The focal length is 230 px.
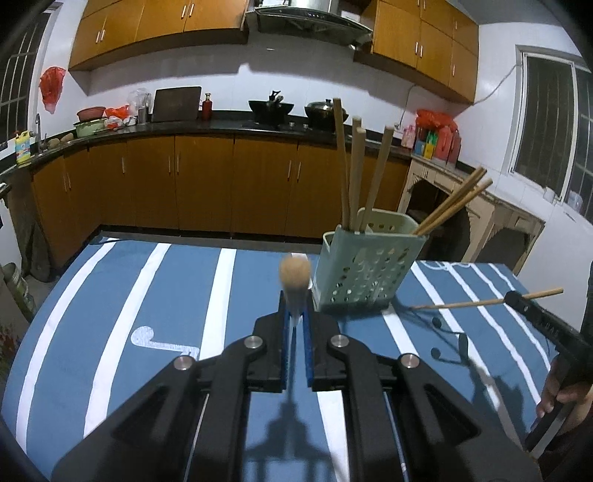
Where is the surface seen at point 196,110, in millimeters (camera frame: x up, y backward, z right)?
(1059, -1486, -800)

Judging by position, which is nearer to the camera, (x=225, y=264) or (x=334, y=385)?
(x=334, y=385)

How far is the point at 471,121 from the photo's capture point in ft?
4.637

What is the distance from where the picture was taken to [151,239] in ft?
4.701

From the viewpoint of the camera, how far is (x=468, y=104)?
1.393m

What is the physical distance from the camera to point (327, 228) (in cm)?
163.7

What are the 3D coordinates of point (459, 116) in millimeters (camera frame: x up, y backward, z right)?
(1233, -1561, 1612)

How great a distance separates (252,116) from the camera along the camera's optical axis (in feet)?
5.308

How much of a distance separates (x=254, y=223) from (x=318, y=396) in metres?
1.408

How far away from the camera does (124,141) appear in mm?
1066

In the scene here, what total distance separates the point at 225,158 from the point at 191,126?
32.3 centimetres

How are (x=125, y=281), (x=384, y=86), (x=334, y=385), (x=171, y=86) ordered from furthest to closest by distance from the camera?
(x=384, y=86), (x=171, y=86), (x=125, y=281), (x=334, y=385)

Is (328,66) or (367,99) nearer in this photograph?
(328,66)

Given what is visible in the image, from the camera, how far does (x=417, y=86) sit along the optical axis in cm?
156.0

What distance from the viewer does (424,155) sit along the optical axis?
1.728m

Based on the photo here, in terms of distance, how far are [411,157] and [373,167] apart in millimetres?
309

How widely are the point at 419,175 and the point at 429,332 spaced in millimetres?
1261

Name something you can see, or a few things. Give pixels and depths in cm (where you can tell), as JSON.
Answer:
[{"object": "chopstick", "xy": [295, 274]}, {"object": "pale green plastic caddy", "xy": [365, 267], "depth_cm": 27.7}, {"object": "table", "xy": [111, 315], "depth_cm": 23.2}, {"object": "dark countertop", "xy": [230, 124]}]
